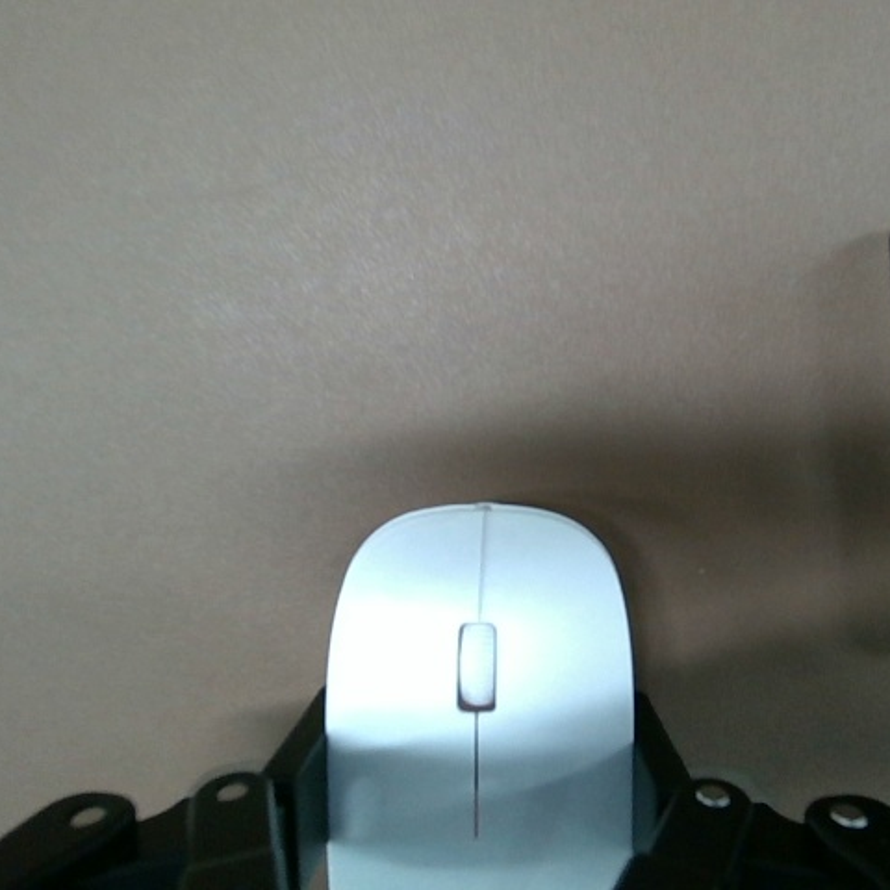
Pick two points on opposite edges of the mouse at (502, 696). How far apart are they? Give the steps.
Physical size ≈ 5.8 cm
Edges: (325, 696), (633, 696)
Size in the image = 633 - 325 = 308 px
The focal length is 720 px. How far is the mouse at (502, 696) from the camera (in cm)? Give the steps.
Depth = focal length × physical size / size in the image = 720 × 5.8 / 308 = 13.6 cm
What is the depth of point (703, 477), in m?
0.147
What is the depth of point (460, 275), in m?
0.142
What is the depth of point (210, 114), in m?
0.139
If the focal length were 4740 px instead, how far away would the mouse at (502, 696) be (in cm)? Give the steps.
Depth = focal length × physical size / size in the image = 4740 × 5.8 / 308 = 89.3 cm
